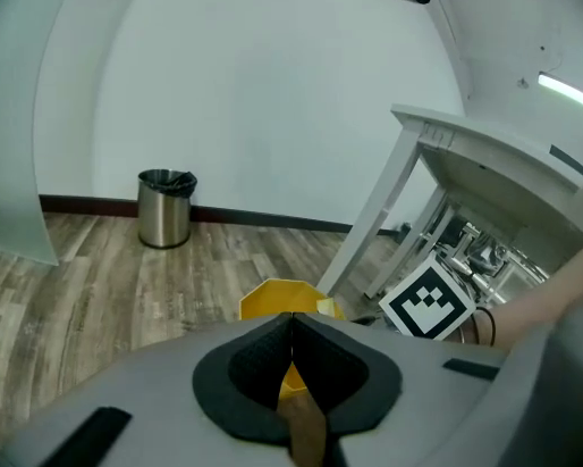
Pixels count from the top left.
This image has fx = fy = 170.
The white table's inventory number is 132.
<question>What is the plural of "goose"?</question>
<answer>Geese</answer>
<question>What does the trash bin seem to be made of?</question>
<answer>It seems to be made of shiny metal.</answer>
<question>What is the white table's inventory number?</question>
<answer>The white table's inventory number is 132.</answer>
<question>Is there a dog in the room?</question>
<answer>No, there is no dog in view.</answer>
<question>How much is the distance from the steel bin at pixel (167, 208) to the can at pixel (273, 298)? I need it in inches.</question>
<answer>Roughly 21.7 in.</answer>
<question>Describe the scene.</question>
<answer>A gripper is seen up close in a room with pale walls and a wood-look floor. A bin stands by the wall, a yellow object sits beyond the gripper, and a white table is on the right. Part of an arm and a square black-and-white marker are also on the right.</answer>
